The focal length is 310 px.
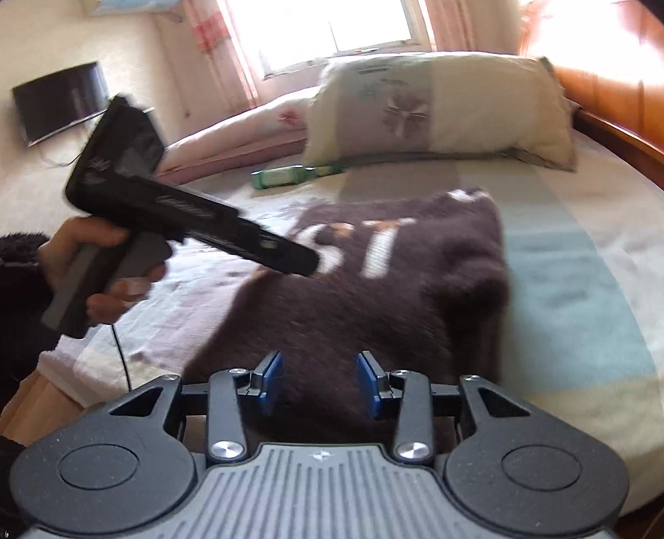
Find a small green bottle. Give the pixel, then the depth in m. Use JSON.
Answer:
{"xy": [285, 177], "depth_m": 0.797}

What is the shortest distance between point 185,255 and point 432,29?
8.063 feet

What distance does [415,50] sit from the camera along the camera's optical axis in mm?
2121

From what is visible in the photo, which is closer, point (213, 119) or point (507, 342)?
point (507, 342)

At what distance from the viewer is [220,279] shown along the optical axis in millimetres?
490

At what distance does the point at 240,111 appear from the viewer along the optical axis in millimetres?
2651

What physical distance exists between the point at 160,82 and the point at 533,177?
9.778 feet

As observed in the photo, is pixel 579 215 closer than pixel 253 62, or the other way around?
pixel 579 215

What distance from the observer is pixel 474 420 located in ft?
0.221

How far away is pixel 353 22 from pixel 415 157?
7.753 feet

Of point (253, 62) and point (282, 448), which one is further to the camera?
point (253, 62)

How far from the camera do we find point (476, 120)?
1.944ft

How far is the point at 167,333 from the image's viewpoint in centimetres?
40.5

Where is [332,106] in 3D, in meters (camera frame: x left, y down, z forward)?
(-0.003, -0.425, 0.748)

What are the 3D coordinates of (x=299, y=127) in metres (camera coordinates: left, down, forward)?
(0.106, -0.482, 0.989)

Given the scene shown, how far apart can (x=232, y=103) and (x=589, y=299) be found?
312.5 cm

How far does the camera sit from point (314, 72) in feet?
7.970

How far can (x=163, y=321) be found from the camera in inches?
16.96

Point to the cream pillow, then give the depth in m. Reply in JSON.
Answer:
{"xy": [443, 109], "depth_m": 0.620}
